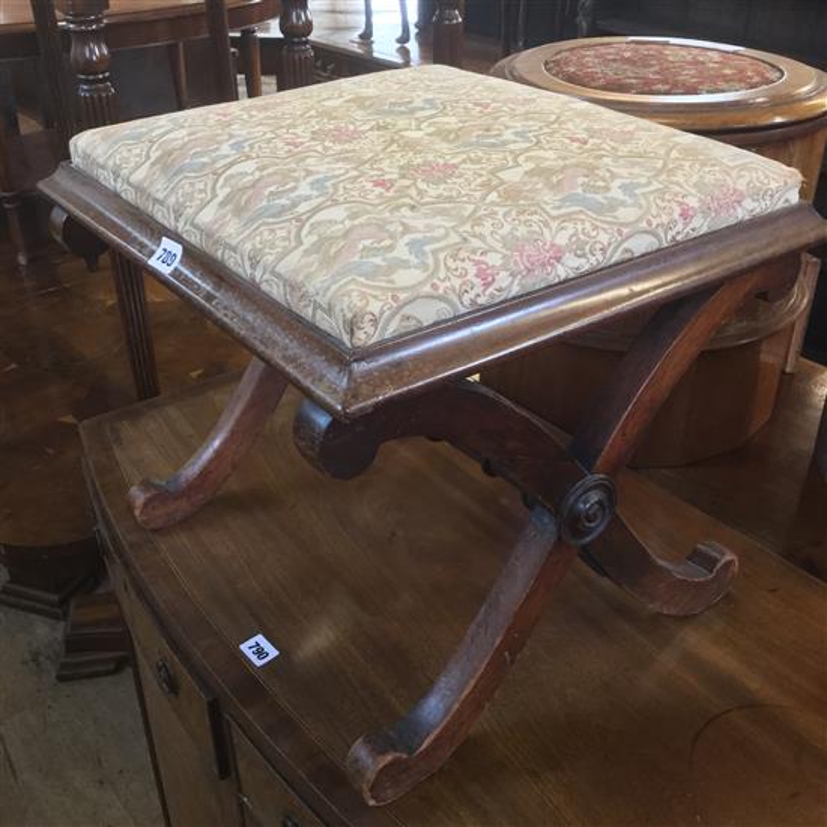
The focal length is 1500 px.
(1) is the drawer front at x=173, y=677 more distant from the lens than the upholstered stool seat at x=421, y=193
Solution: Yes.
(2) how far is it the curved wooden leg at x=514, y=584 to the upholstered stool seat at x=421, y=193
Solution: Roughly 1 foot.
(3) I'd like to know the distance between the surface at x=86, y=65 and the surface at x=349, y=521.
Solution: Roughly 2 feet.
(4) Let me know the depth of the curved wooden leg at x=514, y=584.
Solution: Roughly 4 feet.
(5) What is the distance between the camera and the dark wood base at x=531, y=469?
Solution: Roughly 4 feet.
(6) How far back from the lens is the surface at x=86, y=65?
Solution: Roughly 6 feet.
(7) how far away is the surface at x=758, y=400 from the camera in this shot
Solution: Roughly 6 feet.
